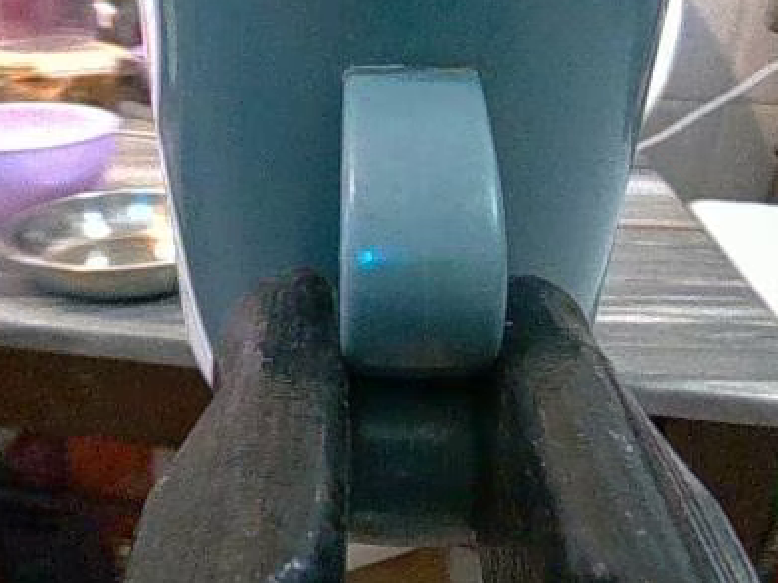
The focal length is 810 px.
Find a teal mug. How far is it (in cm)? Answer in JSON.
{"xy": [402, 56], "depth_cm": 8.7}
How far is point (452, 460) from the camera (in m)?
0.080
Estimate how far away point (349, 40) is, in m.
0.087
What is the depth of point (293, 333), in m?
0.079
